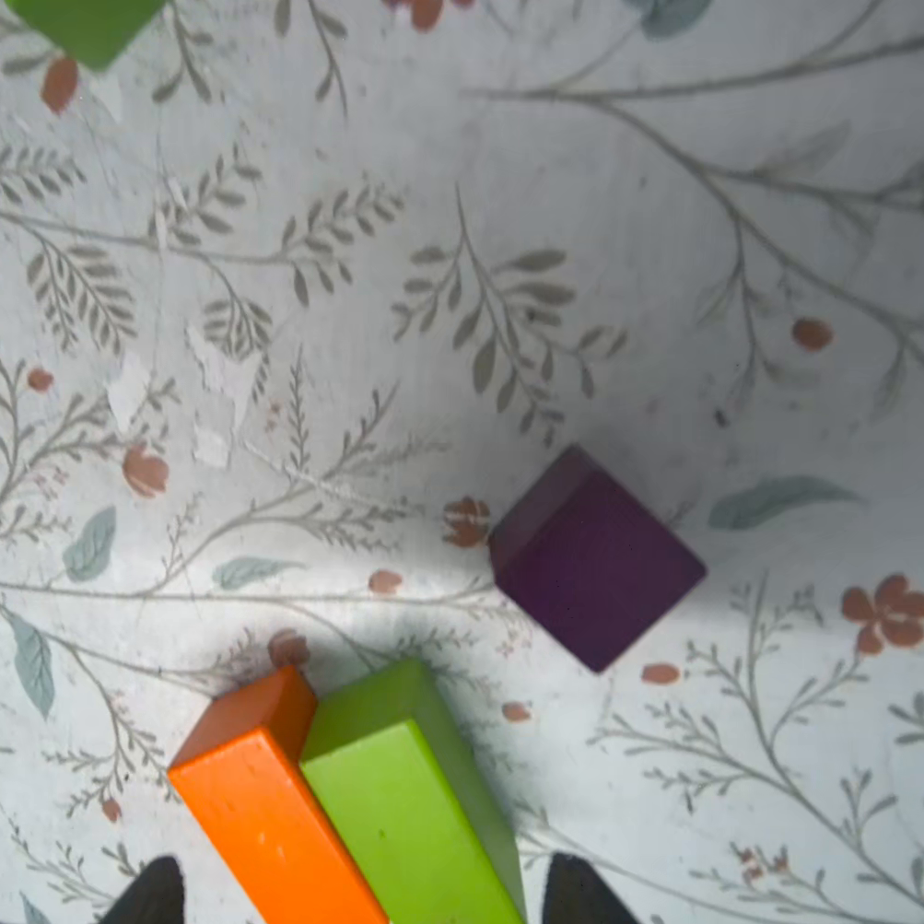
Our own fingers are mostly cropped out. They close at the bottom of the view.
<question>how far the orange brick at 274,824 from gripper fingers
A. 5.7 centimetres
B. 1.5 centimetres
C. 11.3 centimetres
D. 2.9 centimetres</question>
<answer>A</answer>
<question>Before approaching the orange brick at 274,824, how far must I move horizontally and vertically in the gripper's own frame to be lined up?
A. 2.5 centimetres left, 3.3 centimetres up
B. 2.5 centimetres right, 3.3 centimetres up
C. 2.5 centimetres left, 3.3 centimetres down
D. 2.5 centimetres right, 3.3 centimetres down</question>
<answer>C</answer>
